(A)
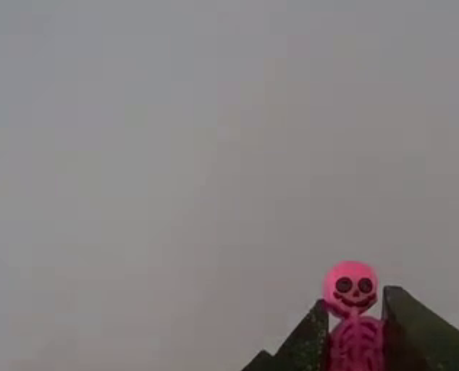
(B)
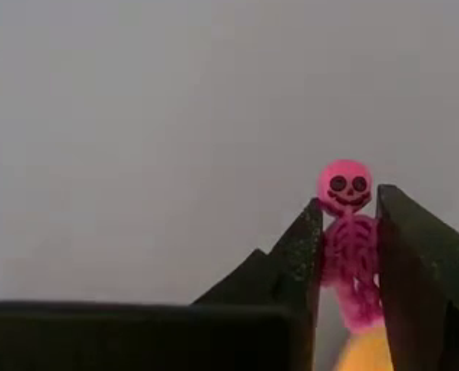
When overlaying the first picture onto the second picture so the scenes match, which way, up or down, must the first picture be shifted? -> Up.
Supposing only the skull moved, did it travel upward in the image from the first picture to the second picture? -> Yes.
